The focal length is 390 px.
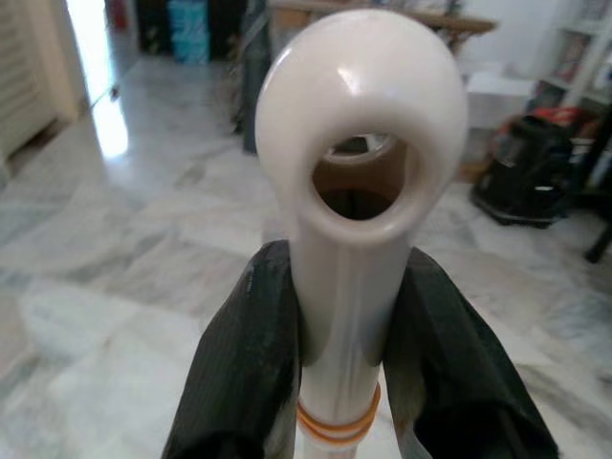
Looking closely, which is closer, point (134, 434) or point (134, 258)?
point (134, 434)

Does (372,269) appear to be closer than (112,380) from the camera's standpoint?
Yes

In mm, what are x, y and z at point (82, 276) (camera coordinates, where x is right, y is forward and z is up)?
(-607, 1040, -130)

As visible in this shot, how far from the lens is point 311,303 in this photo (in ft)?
0.231

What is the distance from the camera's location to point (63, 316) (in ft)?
3.042

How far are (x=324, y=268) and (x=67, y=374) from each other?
969mm

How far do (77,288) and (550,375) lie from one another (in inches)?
47.96

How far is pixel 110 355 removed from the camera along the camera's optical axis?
0.863 m

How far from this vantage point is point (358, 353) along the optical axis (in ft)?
0.263

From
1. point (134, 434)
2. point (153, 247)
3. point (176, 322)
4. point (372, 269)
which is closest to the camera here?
point (372, 269)

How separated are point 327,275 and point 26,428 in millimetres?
952

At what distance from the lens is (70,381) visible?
32.11 inches

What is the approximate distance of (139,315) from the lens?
0.955 meters

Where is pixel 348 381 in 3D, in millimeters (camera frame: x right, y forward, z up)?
(9, 87, -34)

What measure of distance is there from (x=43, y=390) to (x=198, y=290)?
0.391 m

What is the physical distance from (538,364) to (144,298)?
3.350 ft

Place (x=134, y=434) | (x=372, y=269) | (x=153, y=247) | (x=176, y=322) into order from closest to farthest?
(x=372, y=269) → (x=134, y=434) → (x=176, y=322) → (x=153, y=247)

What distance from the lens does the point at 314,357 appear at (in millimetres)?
79

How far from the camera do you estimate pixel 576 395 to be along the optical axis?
3.017 ft

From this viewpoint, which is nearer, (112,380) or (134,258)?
(112,380)

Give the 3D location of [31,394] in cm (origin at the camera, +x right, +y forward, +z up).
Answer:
(-56.6, 79.1, -33.9)

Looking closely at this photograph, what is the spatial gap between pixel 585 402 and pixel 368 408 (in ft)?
3.577

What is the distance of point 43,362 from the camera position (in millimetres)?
837
